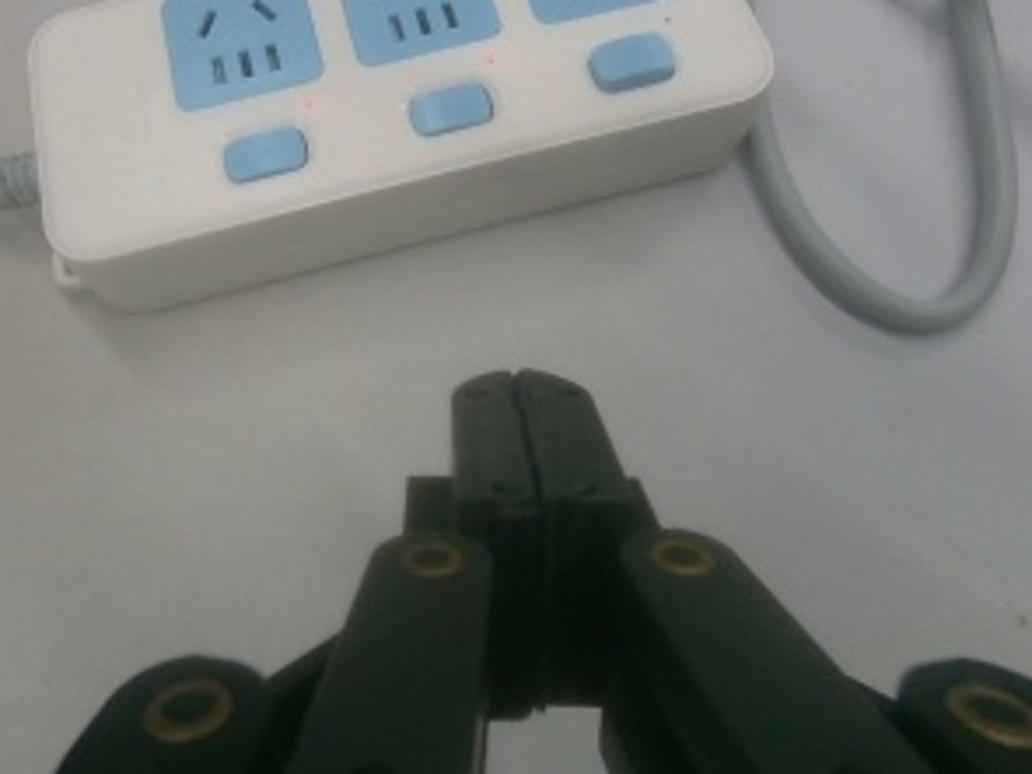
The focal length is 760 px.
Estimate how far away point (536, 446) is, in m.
0.091
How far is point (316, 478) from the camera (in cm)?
17.3
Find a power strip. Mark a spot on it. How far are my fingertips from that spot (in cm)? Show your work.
Where the fingertips would meet: pixel (506, 425), depth ~ 11.2 cm
Power strip: pixel (316, 113), depth ~ 17.0 cm
Forward = object depth - fingertip depth = 17.0 - 11.2 = 5.8 cm
Right of the fingertips ~ -3.8 cm
Down from the fingertips ~ -6.6 cm
Total distance = sqrt(forward**2 + right**2 + down**2) = sqrt(5.8**2 + (-3.8)**2 + (-6.6)**2) = 9.6 cm
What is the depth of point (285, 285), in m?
0.188
